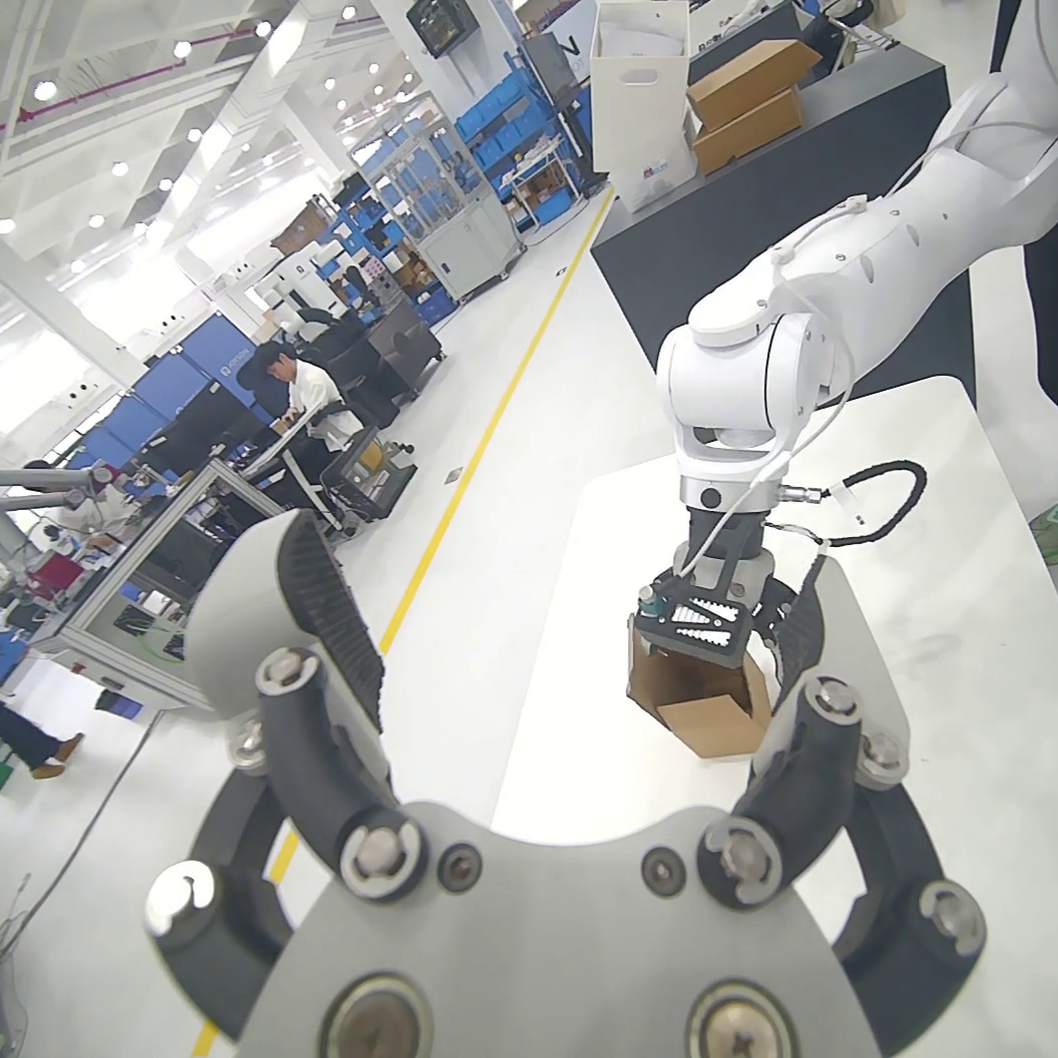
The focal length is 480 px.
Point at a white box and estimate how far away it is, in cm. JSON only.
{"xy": [642, 53], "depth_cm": 96.2}
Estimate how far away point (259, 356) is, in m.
3.071
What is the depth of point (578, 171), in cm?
588.2
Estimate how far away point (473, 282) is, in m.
5.748
